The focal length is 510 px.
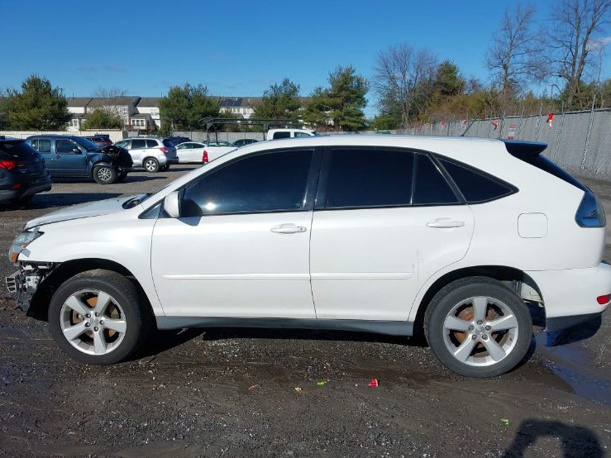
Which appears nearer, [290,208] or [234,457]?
[234,457]

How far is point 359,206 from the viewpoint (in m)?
3.69

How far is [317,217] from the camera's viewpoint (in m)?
3.67

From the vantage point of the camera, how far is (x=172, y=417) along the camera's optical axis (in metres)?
3.26

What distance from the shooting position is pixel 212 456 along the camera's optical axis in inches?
112

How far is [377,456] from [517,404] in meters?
1.18

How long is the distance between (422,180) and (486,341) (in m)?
1.25

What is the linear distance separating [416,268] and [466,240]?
1.29 ft

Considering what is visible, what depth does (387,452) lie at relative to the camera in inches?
115

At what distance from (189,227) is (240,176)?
54 cm

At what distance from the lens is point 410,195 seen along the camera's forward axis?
12.1 ft

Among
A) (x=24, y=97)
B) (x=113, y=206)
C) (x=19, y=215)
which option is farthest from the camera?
(x=24, y=97)

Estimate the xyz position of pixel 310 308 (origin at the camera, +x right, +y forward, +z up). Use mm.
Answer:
(36, 3761, -593)

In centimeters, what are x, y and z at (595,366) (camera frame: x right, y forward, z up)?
(231, 408, -110)

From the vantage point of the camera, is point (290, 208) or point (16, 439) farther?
point (290, 208)

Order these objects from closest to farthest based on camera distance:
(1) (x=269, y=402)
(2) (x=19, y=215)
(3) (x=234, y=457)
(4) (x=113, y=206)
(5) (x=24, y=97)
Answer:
(3) (x=234, y=457)
(1) (x=269, y=402)
(4) (x=113, y=206)
(2) (x=19, y=215)
(5) (x=24, y=97)

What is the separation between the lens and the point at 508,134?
26.7 meters

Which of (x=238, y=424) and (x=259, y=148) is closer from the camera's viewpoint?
(x=238, y=424)

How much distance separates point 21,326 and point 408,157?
3.89 meters

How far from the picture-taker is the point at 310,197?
3750 millimetres

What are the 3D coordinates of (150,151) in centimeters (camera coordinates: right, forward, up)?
(-748, 2436, 372)

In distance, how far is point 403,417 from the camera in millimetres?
3280

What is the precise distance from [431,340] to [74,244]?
277 centimetres
